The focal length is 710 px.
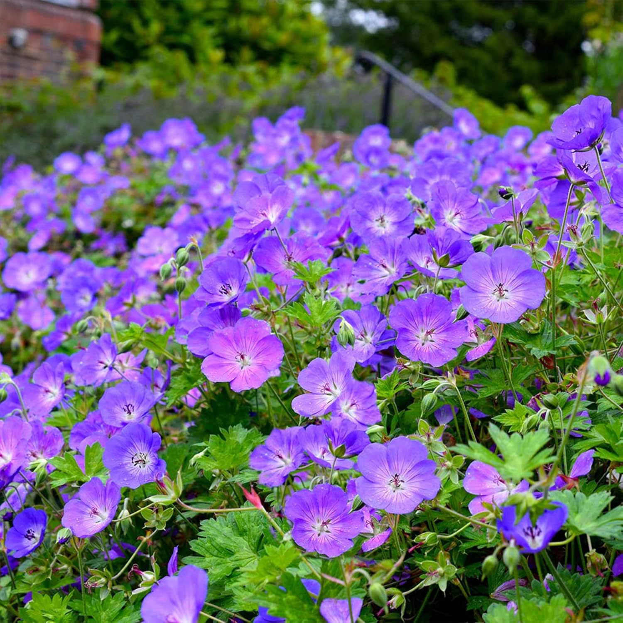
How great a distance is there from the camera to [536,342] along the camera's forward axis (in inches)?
41.6

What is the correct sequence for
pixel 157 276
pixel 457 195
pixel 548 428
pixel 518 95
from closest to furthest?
pixel 548 428 < pixel 457 195 < pixel 157 276 < pixel 518 95

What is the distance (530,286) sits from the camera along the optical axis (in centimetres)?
96

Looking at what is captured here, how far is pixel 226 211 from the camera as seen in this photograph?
227 centimetres

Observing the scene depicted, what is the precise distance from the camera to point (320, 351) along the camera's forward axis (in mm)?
1194

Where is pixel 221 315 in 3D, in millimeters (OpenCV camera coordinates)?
(-143, 6, 1130)

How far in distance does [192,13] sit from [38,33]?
2030 millimetres

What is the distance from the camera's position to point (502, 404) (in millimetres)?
1110

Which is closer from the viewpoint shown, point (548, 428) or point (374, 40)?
point (548, 428)

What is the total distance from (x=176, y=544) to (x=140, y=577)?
145mm

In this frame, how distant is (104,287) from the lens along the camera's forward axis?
6.67 feet

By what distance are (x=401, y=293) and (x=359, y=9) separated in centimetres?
2876

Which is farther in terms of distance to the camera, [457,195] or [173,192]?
[173,192]

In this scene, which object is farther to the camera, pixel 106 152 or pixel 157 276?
pixel 106 152

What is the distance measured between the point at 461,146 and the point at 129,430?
68.9 inches

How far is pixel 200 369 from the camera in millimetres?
1188

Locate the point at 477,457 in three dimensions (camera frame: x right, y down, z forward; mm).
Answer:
(165, 145, 707)

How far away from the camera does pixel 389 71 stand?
16.8 ft

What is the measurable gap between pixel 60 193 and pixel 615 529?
3.23m

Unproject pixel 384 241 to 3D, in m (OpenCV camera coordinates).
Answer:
(0.12, -0.12, 1.18)

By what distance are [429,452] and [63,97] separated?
5.81 m

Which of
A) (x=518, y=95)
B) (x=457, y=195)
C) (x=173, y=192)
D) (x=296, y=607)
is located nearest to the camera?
(x=296, y=607)

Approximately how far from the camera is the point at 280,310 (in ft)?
3.82
